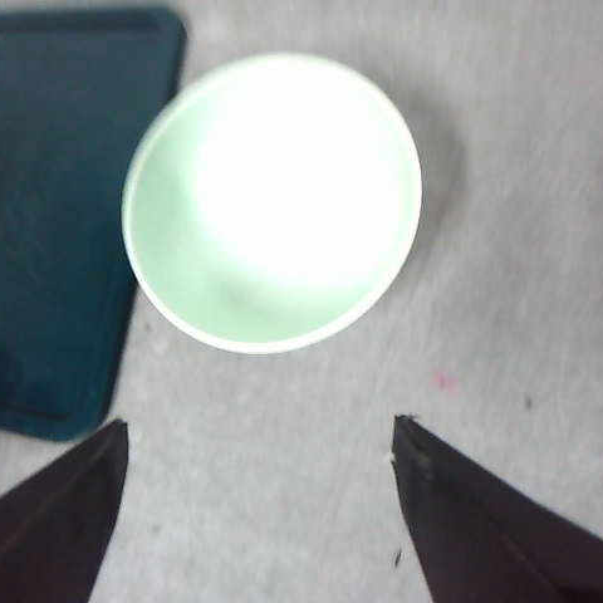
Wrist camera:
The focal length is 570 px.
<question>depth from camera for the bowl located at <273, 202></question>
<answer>Approx. 31.2 centimetres</answer>
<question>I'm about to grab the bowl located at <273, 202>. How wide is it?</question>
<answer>Approx. 13.8 centimetres</answer>
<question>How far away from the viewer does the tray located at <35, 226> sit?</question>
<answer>Approx. 34.3 centimetres</answer>
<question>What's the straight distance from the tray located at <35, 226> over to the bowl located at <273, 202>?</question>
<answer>Approx. 14.6 centimetres</answer>
